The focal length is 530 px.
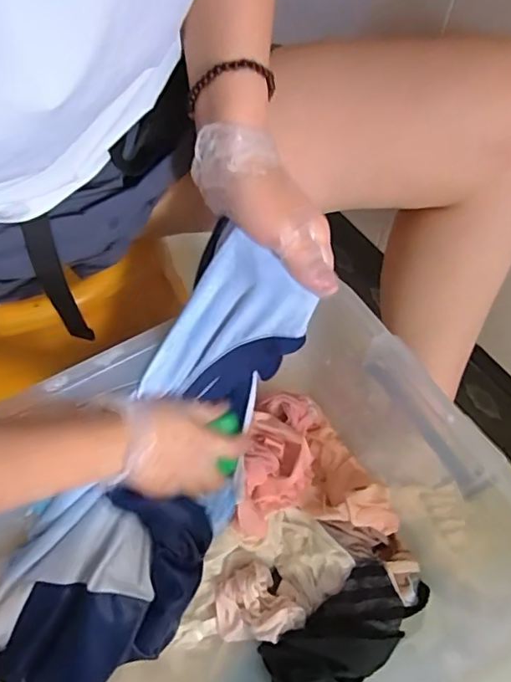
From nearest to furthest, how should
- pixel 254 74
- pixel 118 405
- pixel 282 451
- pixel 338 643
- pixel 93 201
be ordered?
pixel 254 74
pixel 93 201
pixel 118 405
pixel 338 643
pixel 282 451

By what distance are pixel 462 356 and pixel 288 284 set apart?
0.908 ft

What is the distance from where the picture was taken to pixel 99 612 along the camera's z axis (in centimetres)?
48.8

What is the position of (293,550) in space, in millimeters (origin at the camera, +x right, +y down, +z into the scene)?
(40, 218, 554)

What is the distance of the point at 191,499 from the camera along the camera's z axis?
1.637 feet

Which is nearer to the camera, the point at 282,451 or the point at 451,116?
the point at 451,116

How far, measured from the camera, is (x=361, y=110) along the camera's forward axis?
0.40 meters

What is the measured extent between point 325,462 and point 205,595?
18.3cm

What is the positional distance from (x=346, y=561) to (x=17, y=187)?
0.44 m

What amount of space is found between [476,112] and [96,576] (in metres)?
0.50

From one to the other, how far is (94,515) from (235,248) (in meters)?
0.30

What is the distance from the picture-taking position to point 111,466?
41.0cm

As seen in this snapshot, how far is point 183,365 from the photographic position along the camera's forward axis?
449 mm

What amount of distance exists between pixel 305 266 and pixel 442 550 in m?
0.38

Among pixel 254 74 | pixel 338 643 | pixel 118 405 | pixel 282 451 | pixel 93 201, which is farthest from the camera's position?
pixel 282 451

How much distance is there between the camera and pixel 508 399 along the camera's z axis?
2.108 feet

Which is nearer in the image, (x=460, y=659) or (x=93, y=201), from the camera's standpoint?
(x=93, y=201)

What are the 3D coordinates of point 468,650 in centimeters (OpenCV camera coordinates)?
(20.4, 29.6, 50.3)

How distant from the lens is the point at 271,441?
560mm

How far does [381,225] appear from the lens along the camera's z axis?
69.2cm

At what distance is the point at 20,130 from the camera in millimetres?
242

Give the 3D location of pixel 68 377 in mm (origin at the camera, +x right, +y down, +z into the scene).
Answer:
(-146, 29, 420)

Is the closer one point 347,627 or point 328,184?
point 328,184
